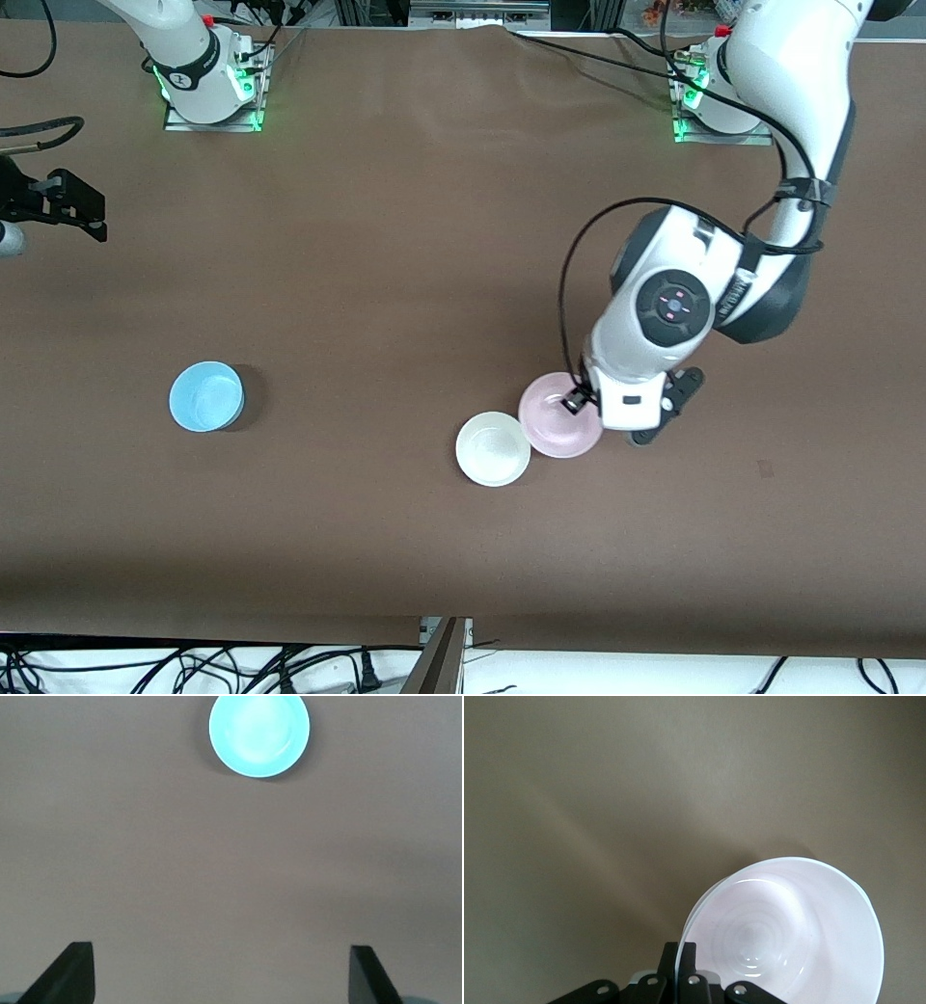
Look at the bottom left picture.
What three-part shift, in the hand's frame, reaches the blue bowl seen at <260, 726>? Answer in a sentence.
=> You'd move 2.2 cm right, 10.1 cm up and 40.9 cm forward.
